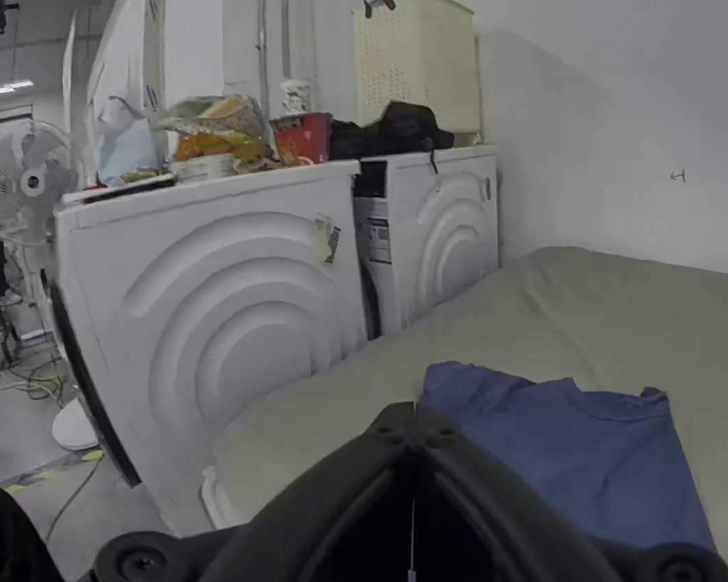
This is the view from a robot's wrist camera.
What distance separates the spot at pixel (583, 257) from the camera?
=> ~105.6 centimetres
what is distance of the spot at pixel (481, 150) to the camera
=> ~109.6 centimetres
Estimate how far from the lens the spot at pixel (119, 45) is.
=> ~223.1 centimetres
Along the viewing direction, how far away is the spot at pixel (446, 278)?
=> ~105.8 centimetres
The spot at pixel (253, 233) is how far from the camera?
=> ~62.9 centimetres
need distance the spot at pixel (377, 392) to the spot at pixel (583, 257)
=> ~83.0 centimetres
